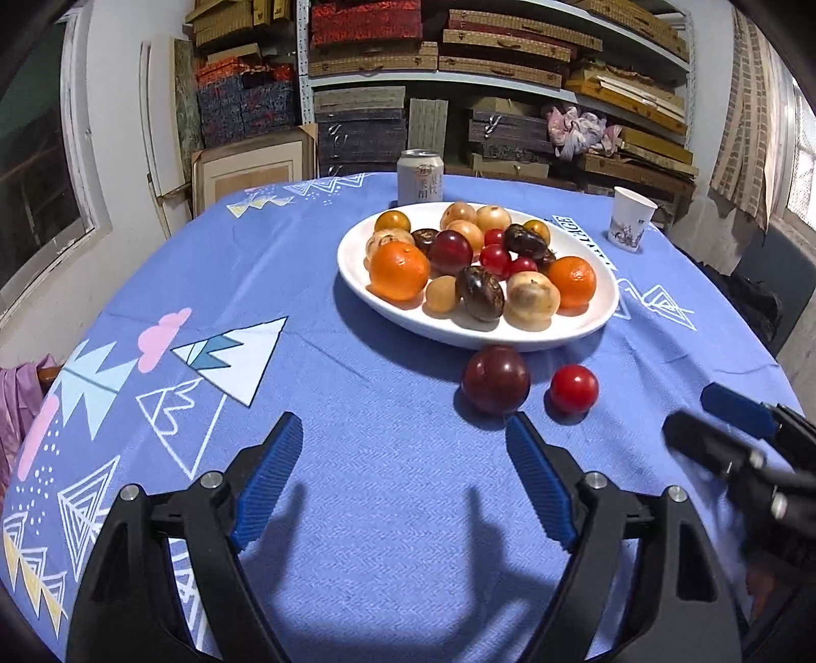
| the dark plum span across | 1.5 inches |
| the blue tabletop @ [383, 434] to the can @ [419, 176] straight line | 13.5 inches |
